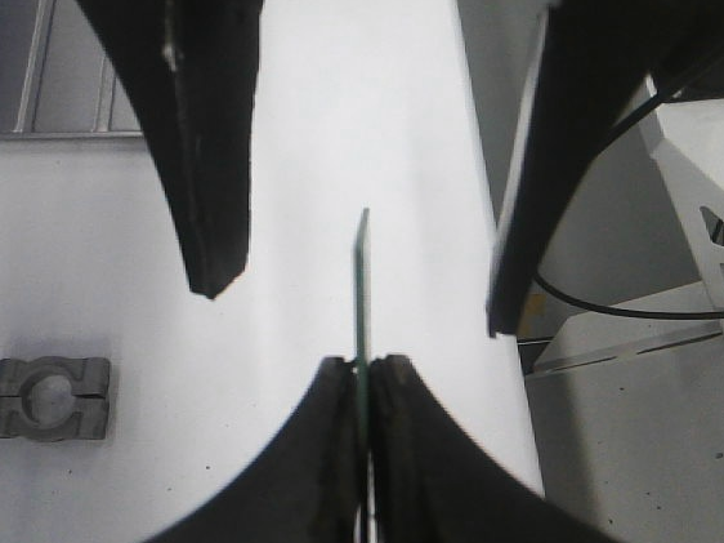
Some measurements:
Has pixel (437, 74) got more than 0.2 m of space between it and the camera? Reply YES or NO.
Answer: YES
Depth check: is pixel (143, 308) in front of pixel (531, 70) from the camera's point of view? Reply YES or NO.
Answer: NO
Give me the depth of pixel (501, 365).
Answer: 0.341 m
